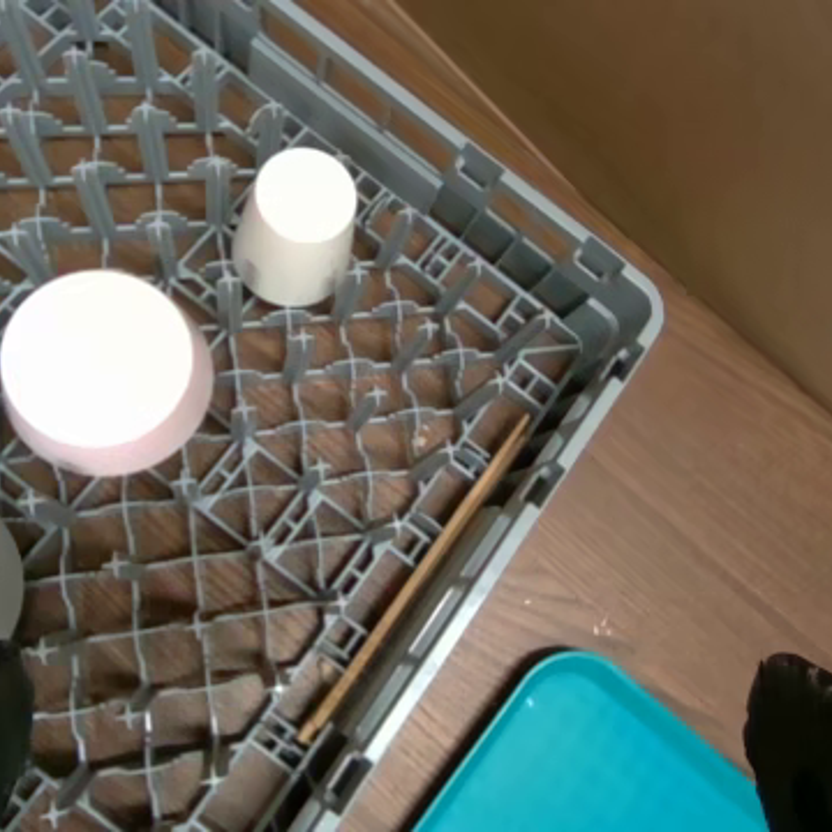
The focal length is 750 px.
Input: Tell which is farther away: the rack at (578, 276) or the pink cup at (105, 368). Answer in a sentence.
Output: Given the rack at (578, 276) and the pink cup at (105, 368), the farther one from the lens is the rack.
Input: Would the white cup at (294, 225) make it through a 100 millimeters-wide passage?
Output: Yes
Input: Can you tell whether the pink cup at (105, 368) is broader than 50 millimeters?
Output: Yes
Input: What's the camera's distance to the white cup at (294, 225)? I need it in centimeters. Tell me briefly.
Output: The white cup at (294, 225) sits 41.7 centimeters from the camera.
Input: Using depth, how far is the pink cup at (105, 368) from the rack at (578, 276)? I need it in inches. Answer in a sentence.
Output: The rack at (578, 276) lies at a distance from the pink cup at (105, 368) of about 11.8 inches.
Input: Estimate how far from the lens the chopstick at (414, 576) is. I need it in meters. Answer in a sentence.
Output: The distance from the camera to the chopstick at (414, 576) is 0.480 meters.
